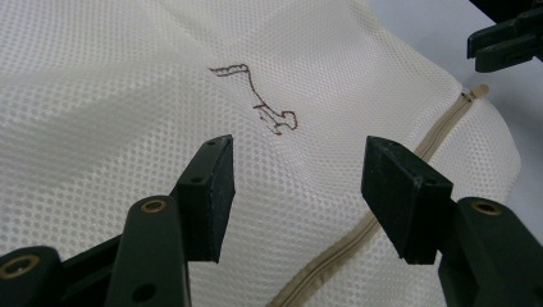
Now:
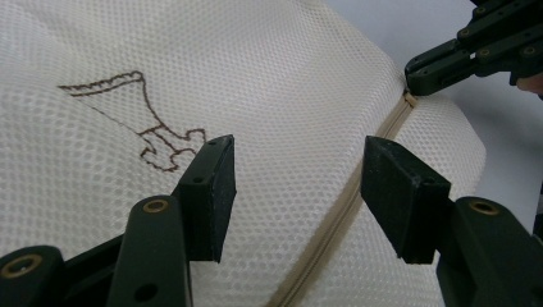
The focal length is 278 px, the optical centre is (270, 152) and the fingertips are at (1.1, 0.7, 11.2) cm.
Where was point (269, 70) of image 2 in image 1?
[339, 75]
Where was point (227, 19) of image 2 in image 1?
[308, 32]
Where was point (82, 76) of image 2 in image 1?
[209, 63]
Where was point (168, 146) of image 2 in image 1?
[272, 119]
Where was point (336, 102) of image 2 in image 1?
[392, 106]
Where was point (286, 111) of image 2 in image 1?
[353, 108]
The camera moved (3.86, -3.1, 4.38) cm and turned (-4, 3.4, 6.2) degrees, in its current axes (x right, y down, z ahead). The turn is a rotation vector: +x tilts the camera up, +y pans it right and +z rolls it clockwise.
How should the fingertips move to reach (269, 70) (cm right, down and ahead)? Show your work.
In image 1: (339, 75)
Lens distortion: small
With the camera's turn undone = (339, 75) rotated by (4, -3.4, -6.2) degrees = (313, 49)
Disparity in x = 313 - 269 = 44 px
Pixels from centre = 313 - 270 = 43 px
Depth = (focal length * move right - pixels from centre * move ahead) / disparity = (278 * 3.86 - 43 * 4.38) / 44 = (1073.08 - 188.34) / 44 = 884.74 / 44 = 20.1 cm
Right of the camera = (x - centre x) * depth / focal length = (269 - 270) * 20.1 / 278 = -0.1 cm
Down from the camera = (y - centre y) * depth / focal length = (70 - 152) * 20.1 / 278 = -5.9 cm
Offset = (right, down, depth) - fingertips = (-0.1, -5.9, 20.1) - (1.1, 0.7, 11.2) = (-1.2, -6.6, 8.9) cm
If I closed now, would that point be between the fingertips? no
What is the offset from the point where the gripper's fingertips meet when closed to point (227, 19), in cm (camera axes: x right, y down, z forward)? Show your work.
In image 1: (308, 32)
Lens distortion: small
With the camera's turn undone = (308, 32) rotated by (4, -3.4, -6.2) degrees = (278, 6)
Disparity in x = 278 - 227 = 51 px
Pixels from centre = 278 - 270 = 8 px
Depth = (focal length * move right - pixels from centre * move ahead) / disparity = (278 * 3.86 - 8 * 4.38) / 51 = (1073.08 - 35.04) / 51 = 1038.04 / 51 = 20.4 cm
Right of the camera = (x - centre x) * depth / focal length = (227 - 270) * 20.4 / 278 = -3.2 cm
Down from the camera = (y - centre y) * depth / focal length = (19 - 152) * 20.4 / 278 = -9.8 cm
Offset = (right, down, depth) - fingertips = (-3.2, -9.8, 20.4) - (1.1, 0.7, 11.2) = (-4.3, -10.5, 9.2) cm
If I closed now, would that point be between the fingertips? no
